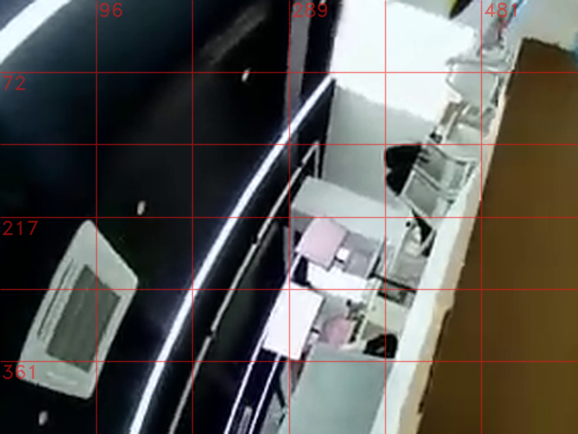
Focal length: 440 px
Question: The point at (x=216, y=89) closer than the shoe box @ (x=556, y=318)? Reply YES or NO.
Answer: NO

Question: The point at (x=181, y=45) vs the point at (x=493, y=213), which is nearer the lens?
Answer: the point at (x=493, y=213)

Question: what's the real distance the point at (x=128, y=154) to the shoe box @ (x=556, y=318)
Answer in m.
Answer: roughly 3.07m

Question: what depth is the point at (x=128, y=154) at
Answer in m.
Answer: About 2.90m.

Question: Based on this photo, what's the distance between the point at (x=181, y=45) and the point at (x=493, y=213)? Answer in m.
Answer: Roughly 3.25m.

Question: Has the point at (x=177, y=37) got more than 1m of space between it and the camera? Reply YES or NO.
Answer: YES

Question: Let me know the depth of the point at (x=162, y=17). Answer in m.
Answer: Roughly 2.65m.

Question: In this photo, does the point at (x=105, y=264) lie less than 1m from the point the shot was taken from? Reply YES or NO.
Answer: NO

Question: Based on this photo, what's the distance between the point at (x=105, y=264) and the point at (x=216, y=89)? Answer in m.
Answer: Estimated: 1.81m.

